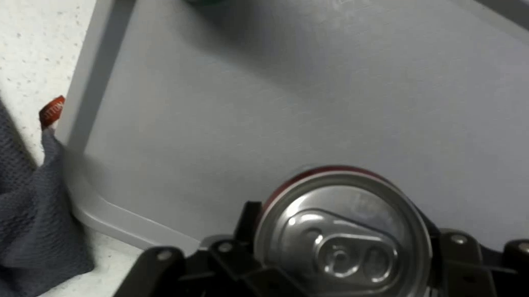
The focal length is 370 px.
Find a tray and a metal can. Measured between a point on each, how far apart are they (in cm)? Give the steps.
Tray: pixel (233, 90), depth ≈ 28.8 cm
Metal can: pixel (342, 235), depth ≈ 12.7 cm
Gap across the image ≈ 10.1 cm
Depth gap = 28.8 - 12.7 = 16.1 cm
Total distance = √(gap across the image² + depth gap²) = √(10.1² + 16.1²) = 19.0 cm
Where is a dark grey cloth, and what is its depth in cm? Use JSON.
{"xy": [7, 229], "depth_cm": 28.8}
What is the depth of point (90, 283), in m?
0.345
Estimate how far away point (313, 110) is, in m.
0.293
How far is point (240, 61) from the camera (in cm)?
28.1
